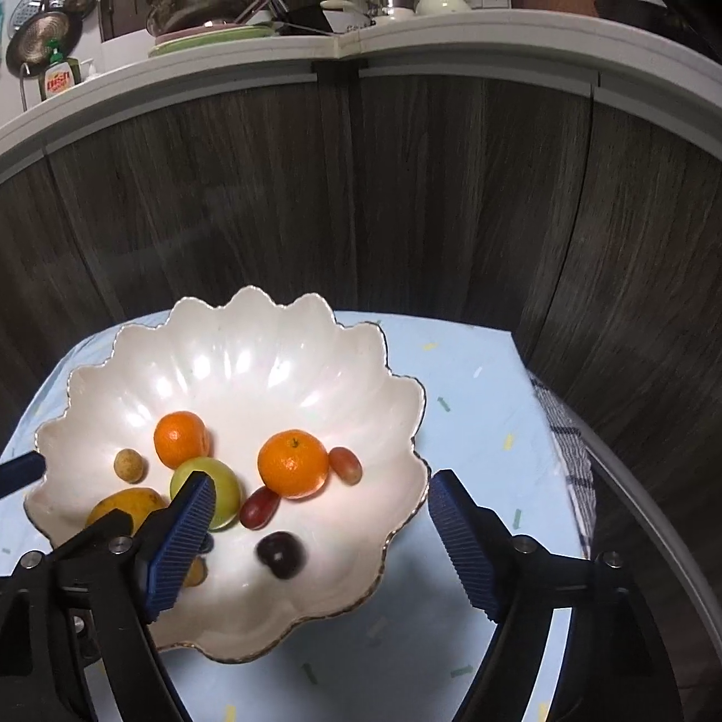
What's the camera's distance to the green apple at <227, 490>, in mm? 198 mm.
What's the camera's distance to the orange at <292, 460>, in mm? 206 mm.
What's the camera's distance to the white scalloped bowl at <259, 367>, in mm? 293 mm.
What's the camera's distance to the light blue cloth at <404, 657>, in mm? 149 mm.
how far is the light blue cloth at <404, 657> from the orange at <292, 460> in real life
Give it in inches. 5.6 in.
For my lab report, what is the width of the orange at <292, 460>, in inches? 1.8 in.
